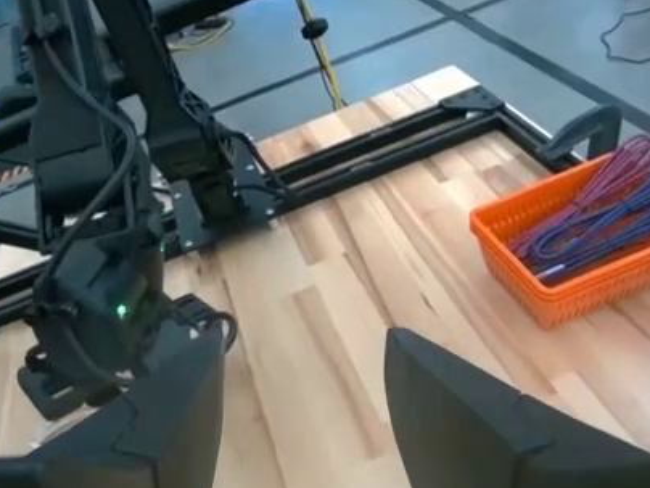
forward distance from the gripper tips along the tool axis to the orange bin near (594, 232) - 324 mm
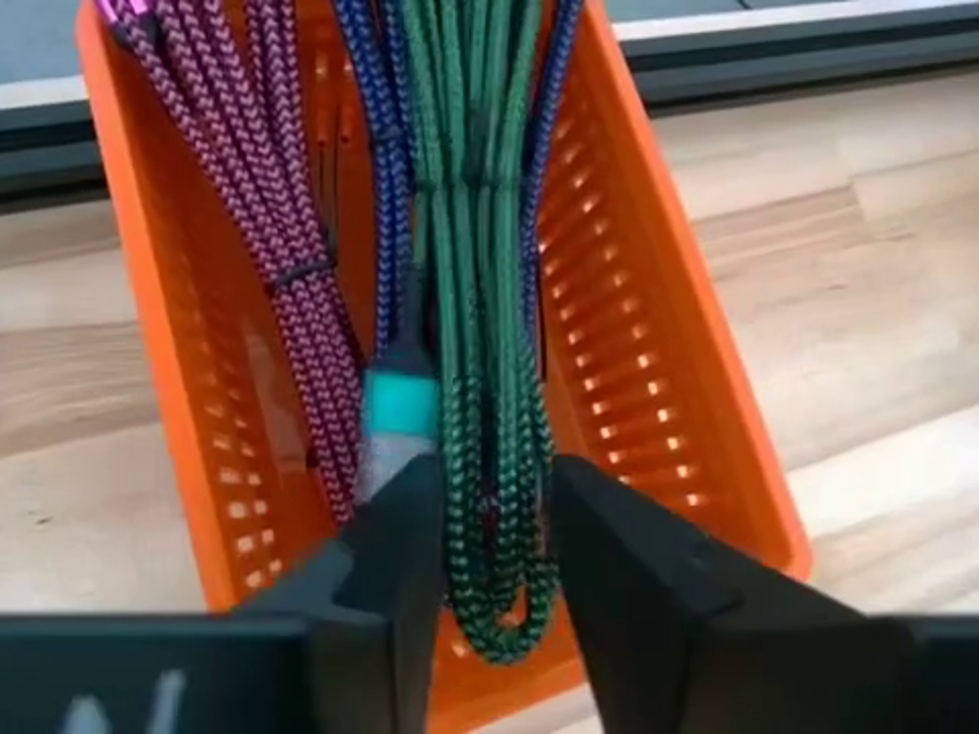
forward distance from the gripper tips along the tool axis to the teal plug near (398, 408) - 9 mm
